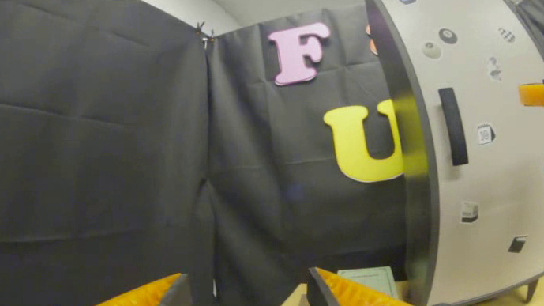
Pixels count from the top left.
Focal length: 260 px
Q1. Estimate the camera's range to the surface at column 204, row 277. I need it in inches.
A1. 36.4

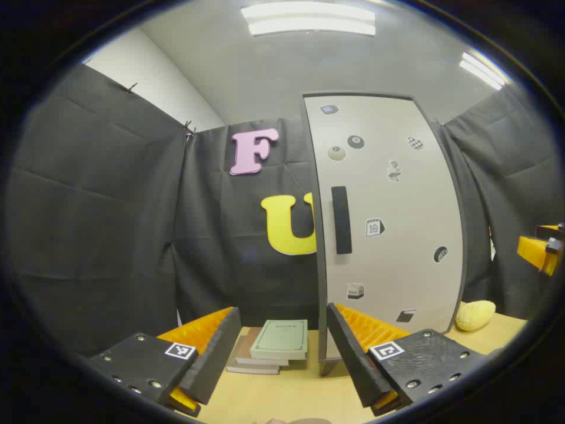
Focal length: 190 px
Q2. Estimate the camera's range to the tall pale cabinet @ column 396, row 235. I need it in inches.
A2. 14.5

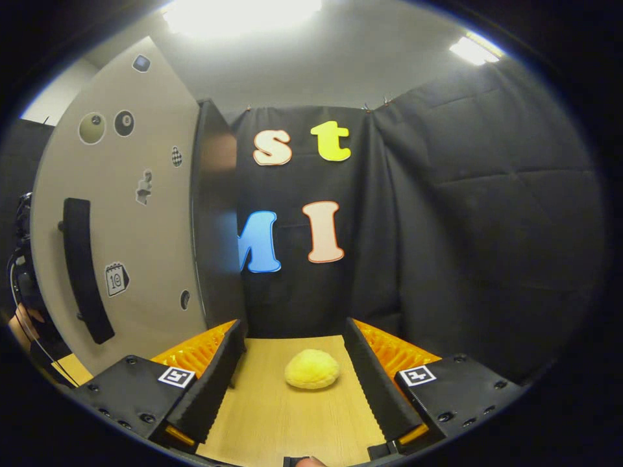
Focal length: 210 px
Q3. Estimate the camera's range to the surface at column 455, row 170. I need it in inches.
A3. 23.3

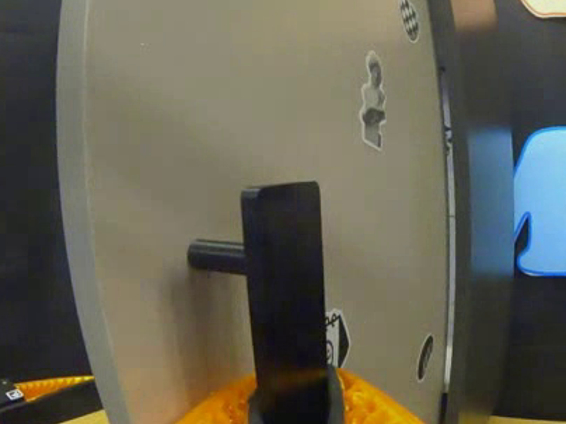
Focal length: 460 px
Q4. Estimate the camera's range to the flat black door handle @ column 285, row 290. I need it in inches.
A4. 4.4

